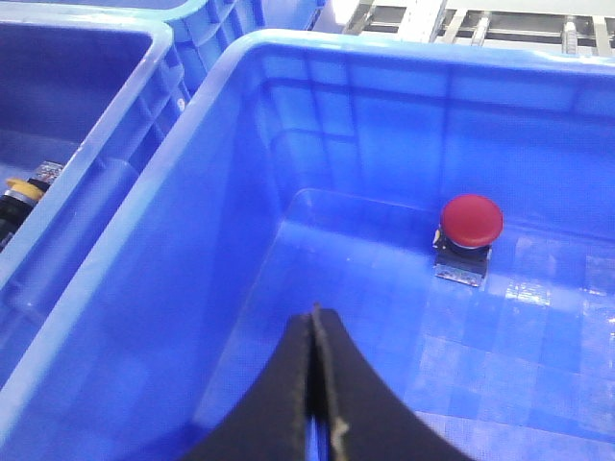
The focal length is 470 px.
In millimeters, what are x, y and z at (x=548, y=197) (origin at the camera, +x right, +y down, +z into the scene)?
(160, -16, 321)

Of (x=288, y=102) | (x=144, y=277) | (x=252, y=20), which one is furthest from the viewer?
(x=252, y=20)

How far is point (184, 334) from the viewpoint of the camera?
29.6 centimetres

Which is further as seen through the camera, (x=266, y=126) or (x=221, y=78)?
(x=266, y=126)

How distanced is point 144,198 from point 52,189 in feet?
0.18

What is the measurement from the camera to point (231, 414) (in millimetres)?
74

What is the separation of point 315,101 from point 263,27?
0.15 meters

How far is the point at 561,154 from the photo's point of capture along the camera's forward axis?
0.29 meters

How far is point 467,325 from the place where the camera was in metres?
0.33

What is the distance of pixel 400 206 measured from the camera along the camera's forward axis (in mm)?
388

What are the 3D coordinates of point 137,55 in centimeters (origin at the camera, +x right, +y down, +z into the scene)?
(-12.4, -11.9, 34.0)

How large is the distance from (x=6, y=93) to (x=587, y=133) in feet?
1.60

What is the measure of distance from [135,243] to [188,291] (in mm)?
61

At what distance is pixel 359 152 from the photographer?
0.35 metres

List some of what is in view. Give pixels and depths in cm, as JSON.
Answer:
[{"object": "box", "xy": [384, 53], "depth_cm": 27.0}]

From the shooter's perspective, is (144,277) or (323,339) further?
(144,277)

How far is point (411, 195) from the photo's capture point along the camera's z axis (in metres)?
0.37

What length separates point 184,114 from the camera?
0.27 meters
